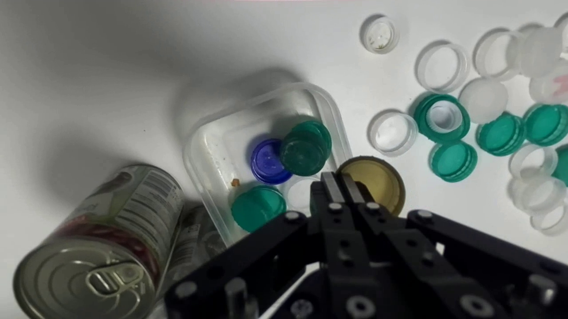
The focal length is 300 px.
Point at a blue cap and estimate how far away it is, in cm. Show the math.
Position in the image: (271, 173)
Endpoints: (261, 142), (275, 184)
Span in pixels = √((275 - 261)² + (184 - 142)²) = 44 px
Actual span ≈ 4.0 cm
Depth = focal length × actual span / span in pixels = 300 × 4.0 / 44 = 27.3 cm
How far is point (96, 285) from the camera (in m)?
0.174
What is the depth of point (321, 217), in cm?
11.5
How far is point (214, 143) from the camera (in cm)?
26.2
